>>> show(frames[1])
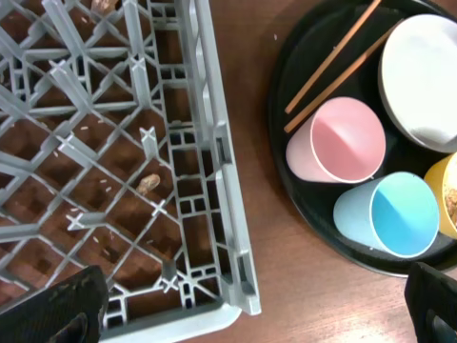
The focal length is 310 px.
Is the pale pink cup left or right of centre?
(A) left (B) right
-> B
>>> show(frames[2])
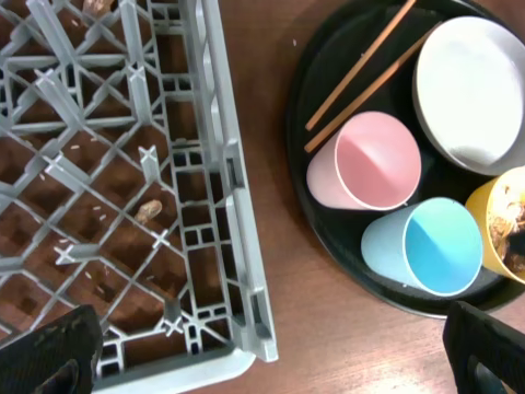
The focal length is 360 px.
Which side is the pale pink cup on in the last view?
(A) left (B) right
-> B
